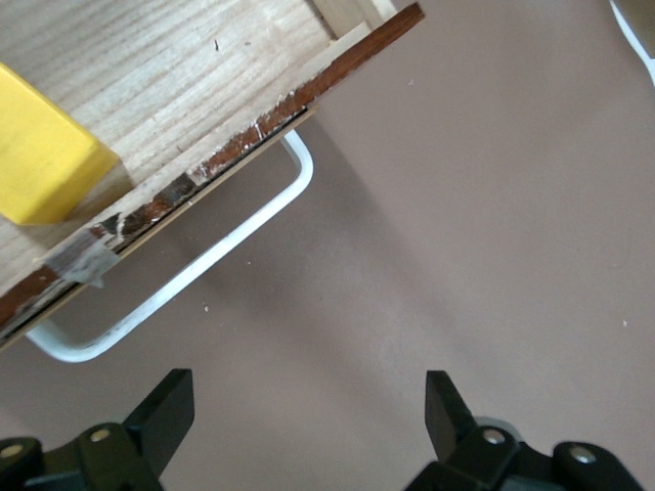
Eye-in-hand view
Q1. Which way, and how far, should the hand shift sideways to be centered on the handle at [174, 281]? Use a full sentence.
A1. To be in line with the handle at [174, 281], the fingertips should slide 8.1cm left.

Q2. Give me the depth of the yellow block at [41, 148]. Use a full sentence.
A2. From the lens, the yellow block at [41, 148] is about 16.3cm away.

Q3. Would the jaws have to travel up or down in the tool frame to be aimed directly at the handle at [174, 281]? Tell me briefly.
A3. Move the gripper up.

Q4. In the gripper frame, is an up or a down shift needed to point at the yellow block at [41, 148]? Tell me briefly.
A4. Shift up.

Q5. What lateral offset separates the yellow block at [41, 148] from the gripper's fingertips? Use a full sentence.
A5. The side offset from the fingertips to the yellow block at [41, 148] works out to 10.9cm left.

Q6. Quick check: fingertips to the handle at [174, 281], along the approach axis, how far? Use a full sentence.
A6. Along where the gripper points, the separation between its tips and the handle at [174, 281] is 6.9cm.

